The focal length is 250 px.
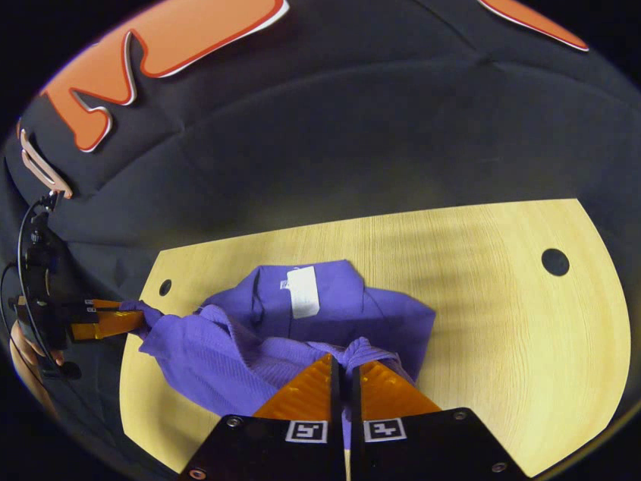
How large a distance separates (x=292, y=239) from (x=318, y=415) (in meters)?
0.402

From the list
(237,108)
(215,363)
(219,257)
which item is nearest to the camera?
(215,363)

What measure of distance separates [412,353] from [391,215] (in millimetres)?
261

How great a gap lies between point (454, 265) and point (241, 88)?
35.9 cm

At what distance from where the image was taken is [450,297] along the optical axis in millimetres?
283

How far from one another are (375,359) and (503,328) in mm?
229

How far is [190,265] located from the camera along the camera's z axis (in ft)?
1.760

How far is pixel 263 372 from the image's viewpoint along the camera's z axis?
0.141 meters

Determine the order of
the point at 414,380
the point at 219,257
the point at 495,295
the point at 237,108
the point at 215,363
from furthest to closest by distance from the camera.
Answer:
the point at 219,257, the point at 495,295, the point at 414,380, the point at 237,108, the point at 215,363

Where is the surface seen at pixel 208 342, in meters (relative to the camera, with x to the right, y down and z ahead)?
(-0.093, 0.092, 0.168)

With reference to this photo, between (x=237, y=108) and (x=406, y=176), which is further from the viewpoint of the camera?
(x=406, y=176)

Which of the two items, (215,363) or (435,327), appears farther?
(435,327)

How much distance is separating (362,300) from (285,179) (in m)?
0.212

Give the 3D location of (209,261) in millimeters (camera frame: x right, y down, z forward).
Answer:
(-255, 51, 516)

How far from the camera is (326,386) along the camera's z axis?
96 millimetres

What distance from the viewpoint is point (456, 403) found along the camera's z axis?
185 millimetres

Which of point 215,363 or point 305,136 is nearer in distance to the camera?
point 215,363

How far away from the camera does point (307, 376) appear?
0.346 feet

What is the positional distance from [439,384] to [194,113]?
433 millimetres

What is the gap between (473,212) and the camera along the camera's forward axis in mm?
354

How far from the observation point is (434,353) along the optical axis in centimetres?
24.1

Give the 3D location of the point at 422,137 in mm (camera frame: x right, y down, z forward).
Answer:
(106, -128, 225)

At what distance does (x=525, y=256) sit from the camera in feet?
0.883
